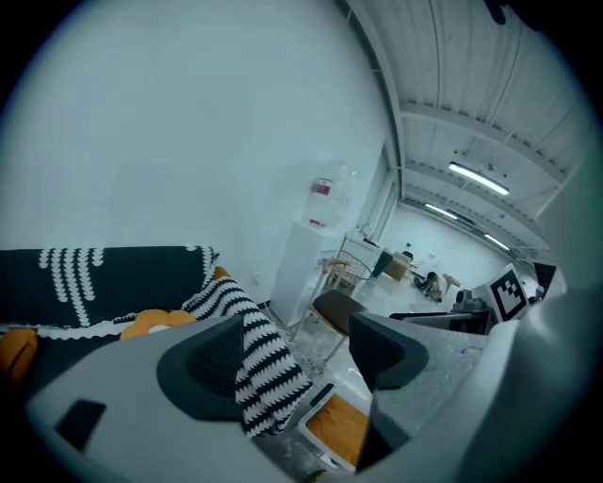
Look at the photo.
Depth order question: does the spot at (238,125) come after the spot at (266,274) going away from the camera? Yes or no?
No.
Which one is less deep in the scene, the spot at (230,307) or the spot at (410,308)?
The spot at (230,307).
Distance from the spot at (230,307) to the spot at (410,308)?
297.1 centimeters.
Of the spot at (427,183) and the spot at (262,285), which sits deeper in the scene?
The spot at (427,183).
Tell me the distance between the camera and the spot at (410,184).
394.2 centimeters.
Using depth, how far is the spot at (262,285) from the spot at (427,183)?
503.3 centimeters.
